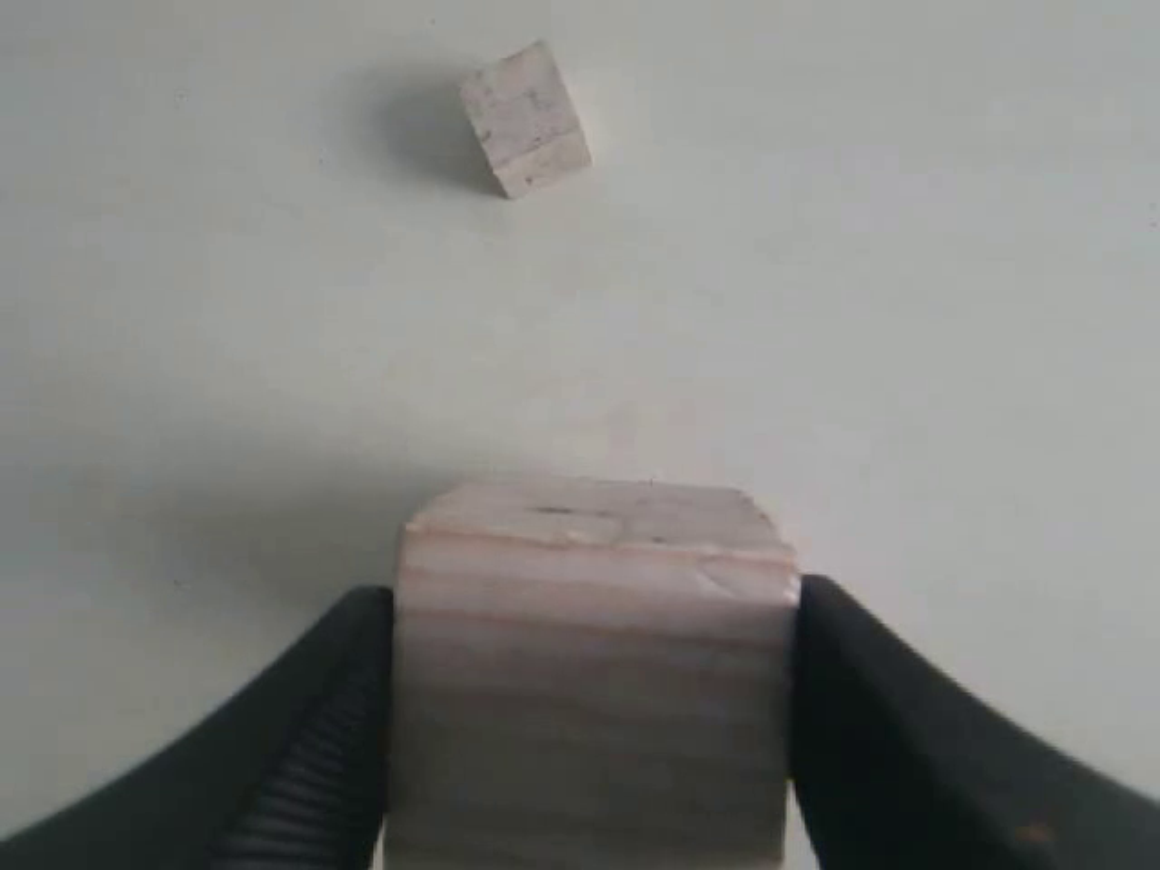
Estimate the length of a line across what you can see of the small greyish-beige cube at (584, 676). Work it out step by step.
Physical span ≈ 5.0 cm
Edges: (393, 671), (786, 683)
Span in pixels = √((786 − 393)² + (683 − 671)²) = 393 px
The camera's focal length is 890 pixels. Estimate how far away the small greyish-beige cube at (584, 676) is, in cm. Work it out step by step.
Distance from the camera = focal length × physical span / span in pixels = 890 × 5.0 / 393 = 11.3 cm
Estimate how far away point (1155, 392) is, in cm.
34.6
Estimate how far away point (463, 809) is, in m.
0.117
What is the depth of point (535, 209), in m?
0.382
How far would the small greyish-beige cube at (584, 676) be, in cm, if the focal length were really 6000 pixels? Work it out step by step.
Distance from the camera = focal length × physical span / span in pixels = 6000 × 5.0 / 393 = 76.3 cm
